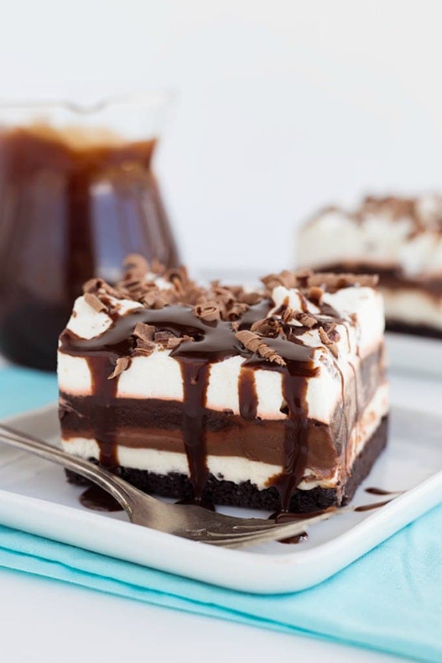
Roughly how long would you say the chocolate shaving at (342, 280) is? In cm, please.

2.0 centimetres.

longest dimension the chocolate lasagna slice at (228, 386)
In cm, please.

8.3 centimetres.

